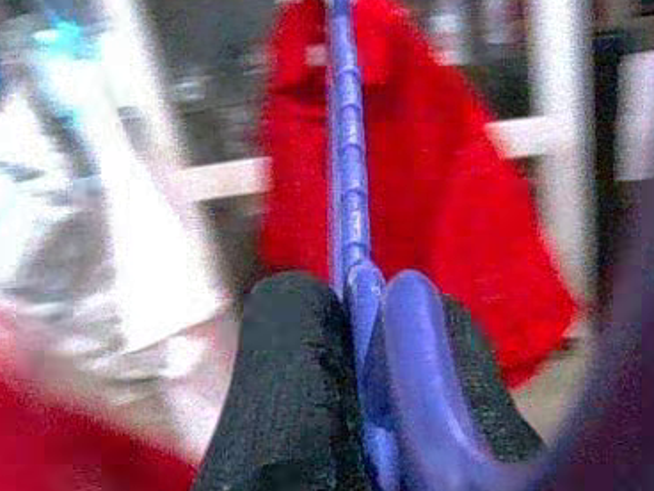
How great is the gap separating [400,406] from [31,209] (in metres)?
0.60

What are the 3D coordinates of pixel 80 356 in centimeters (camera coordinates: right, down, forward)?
(-23.8, 10.8, 68.4)

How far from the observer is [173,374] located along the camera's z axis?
2.015 feet

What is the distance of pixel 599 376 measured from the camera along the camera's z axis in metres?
0.07

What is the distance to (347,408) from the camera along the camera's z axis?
0.07 meters

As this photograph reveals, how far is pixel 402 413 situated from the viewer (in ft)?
0.23

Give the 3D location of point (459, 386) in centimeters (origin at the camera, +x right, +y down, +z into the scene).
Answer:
(1.3, 1.4, 7.2)

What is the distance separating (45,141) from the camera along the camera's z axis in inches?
24.12

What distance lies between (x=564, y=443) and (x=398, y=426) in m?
0.02

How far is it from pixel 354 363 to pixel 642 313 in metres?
0.03

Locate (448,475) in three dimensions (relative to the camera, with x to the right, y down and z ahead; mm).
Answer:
(11, 22, 68)

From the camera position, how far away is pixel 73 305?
0.66 meters

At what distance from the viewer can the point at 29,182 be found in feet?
1.98

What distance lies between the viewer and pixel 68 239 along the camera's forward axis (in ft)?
2.04

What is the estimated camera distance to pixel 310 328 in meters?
0.08
